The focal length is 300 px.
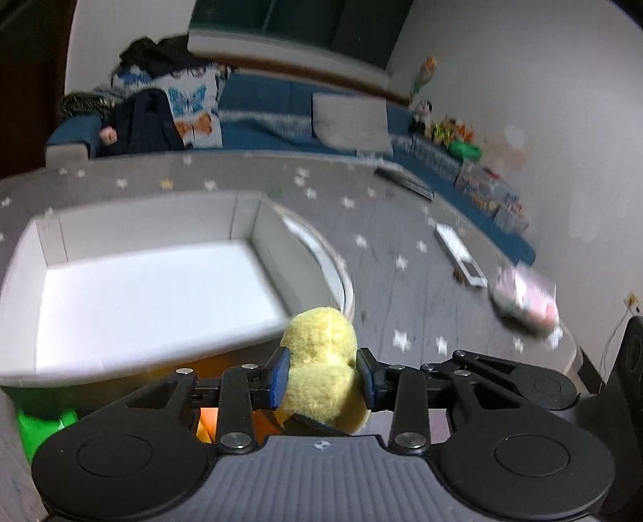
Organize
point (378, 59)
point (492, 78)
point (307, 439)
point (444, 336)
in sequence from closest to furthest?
point (307, 439) < point (444, 336) < point (492, 78) < point (378, 59)

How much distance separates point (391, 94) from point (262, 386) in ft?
9.79

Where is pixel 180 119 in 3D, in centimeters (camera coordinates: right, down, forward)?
(-72.5, -82.5, 121.5)

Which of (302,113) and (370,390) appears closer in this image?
(370,390)

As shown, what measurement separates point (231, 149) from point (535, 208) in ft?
6.54

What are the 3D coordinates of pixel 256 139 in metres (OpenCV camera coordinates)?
(-0.391, -0.832, 1.560)

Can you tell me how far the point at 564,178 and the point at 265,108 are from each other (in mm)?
2055

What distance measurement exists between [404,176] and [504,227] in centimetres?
135.0

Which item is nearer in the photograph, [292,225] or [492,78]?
[292,225]

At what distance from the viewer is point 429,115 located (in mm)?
2167

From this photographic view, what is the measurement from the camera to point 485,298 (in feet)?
1.49

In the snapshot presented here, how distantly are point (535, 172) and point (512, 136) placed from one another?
0.32 m

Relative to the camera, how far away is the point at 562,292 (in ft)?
5.16

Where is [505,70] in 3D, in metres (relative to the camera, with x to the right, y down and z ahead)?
(1.386, -1.619, 1.520)

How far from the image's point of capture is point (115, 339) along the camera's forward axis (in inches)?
8.55

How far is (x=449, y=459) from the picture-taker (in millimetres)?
51

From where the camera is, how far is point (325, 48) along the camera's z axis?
84.47 inches

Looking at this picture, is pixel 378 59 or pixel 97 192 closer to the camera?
pixel 97 192

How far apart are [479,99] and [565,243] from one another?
1.28 meters

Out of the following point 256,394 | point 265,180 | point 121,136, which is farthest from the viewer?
point 121,136

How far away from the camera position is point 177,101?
3.879ft

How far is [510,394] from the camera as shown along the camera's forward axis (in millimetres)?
73

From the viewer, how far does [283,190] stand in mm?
504
